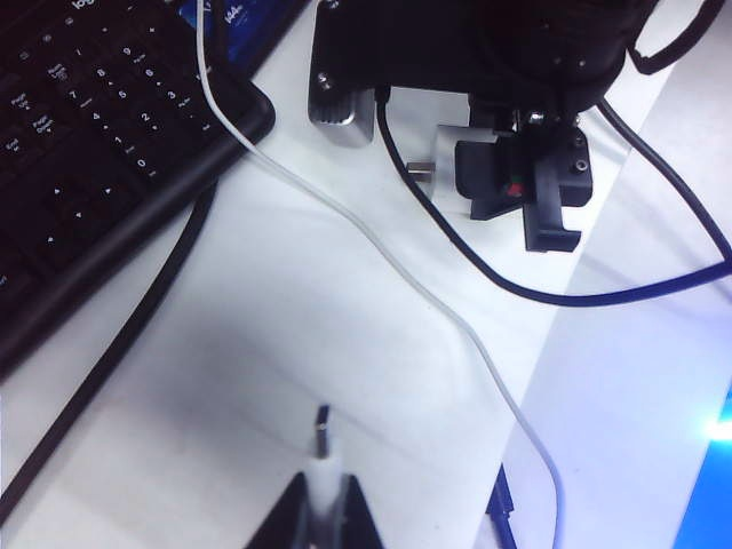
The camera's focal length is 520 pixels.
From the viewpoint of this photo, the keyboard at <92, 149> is 28.4 centimetres away.
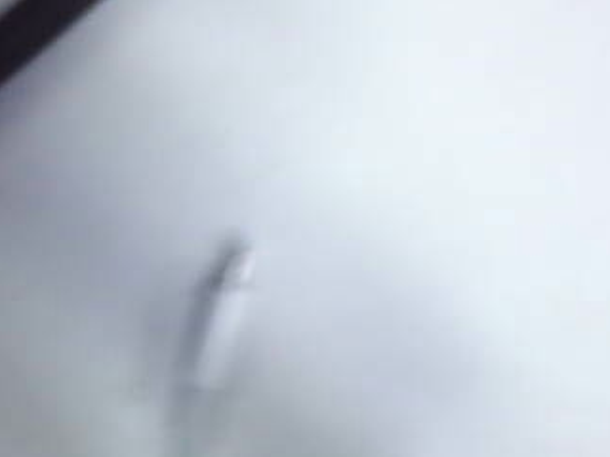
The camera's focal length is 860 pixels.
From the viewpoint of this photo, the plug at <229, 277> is 15.9 centimetres away.
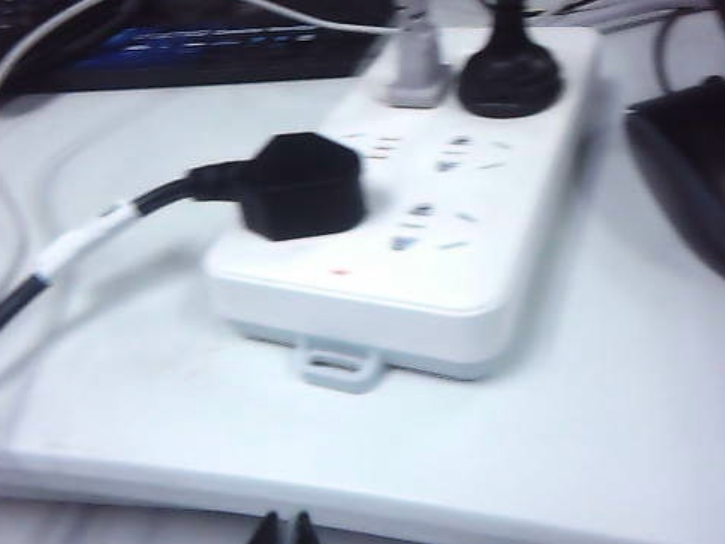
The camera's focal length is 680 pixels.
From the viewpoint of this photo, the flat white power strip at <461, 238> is 18.9 centimetres away.
